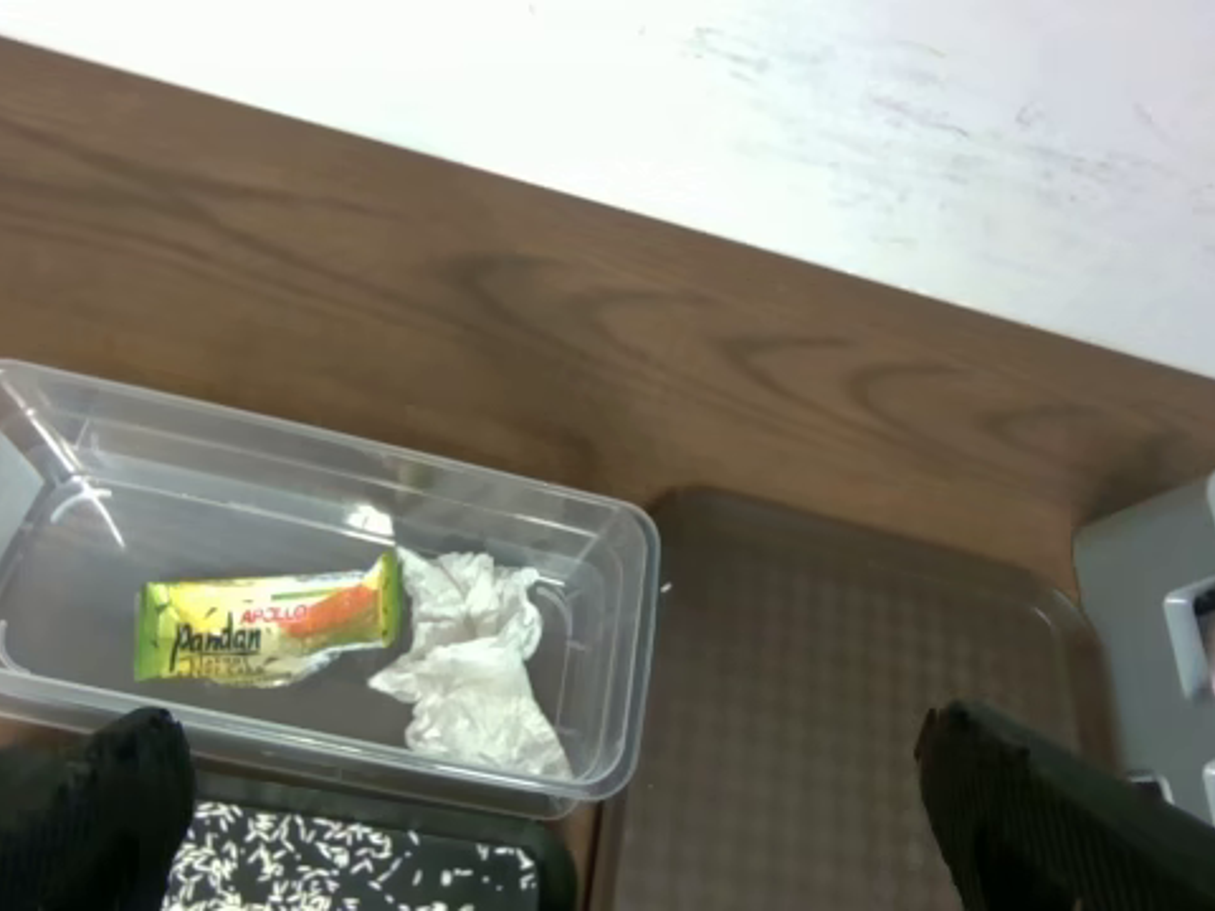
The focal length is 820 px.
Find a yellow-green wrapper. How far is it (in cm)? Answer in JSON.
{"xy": [231, 631], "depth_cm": 41.1}
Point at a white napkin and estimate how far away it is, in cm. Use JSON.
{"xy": [479, 722], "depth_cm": 39.7}
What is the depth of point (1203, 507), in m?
0.473
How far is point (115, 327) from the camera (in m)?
0.499
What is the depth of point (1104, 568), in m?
0.530
